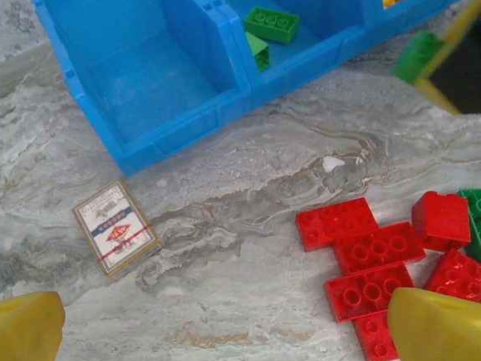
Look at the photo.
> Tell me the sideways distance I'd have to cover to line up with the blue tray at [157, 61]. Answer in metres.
0.090 m left, more or less.
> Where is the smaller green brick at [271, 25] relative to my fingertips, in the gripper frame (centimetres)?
In the end effector's own frame, reaching the smaller green brick at [271, 25] takes a move of 6.1 cm right, 7.8 cm up and 39.5 cm forward.
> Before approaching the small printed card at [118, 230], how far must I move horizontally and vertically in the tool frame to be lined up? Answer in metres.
The sideways and vertical offset from the gripper's axis to the small printed card at [118, 230] is 0.101 m left and 0.103 m down.
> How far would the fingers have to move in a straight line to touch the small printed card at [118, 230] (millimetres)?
243 mm away.
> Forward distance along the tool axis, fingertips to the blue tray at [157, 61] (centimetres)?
40.4 cm or so.
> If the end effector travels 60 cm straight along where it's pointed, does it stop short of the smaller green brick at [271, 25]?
no
